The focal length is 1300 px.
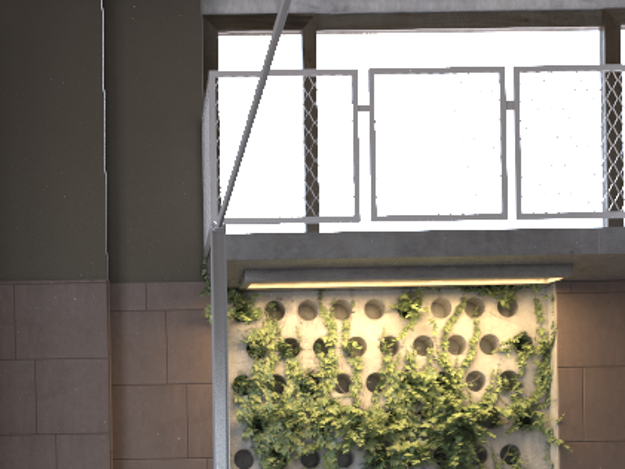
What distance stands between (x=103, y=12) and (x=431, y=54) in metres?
2.27

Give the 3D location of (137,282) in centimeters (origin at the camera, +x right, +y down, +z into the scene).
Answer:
(-117, 31, 890)

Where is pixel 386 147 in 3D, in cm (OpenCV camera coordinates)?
(49, -57, 949)

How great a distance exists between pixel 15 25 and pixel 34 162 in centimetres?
92

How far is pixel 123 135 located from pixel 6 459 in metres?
2.34

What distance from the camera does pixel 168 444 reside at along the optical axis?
8.66m

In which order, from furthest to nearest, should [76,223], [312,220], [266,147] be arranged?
[266,147] → [76,223] → [312,220]

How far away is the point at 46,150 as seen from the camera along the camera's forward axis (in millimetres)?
8903

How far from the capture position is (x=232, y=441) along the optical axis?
8.85 m

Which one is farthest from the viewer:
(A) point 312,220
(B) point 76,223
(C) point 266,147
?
(C) point 266,147

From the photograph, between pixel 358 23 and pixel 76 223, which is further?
pixel 358 23

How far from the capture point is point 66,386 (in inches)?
336

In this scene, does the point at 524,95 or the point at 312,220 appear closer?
the point at 312,220

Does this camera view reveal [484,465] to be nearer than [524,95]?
Yes

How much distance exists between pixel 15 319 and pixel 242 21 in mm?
2604

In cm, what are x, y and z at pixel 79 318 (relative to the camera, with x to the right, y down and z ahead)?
(-153, 53, 865)

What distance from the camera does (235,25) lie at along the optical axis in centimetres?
952

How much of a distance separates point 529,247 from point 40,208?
10.3 ft

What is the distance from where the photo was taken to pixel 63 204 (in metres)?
8.84

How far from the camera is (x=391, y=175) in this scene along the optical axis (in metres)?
9.45

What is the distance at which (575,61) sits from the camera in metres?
9.81

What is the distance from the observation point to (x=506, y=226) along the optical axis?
31.1 feet

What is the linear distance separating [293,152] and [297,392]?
65.3 inches
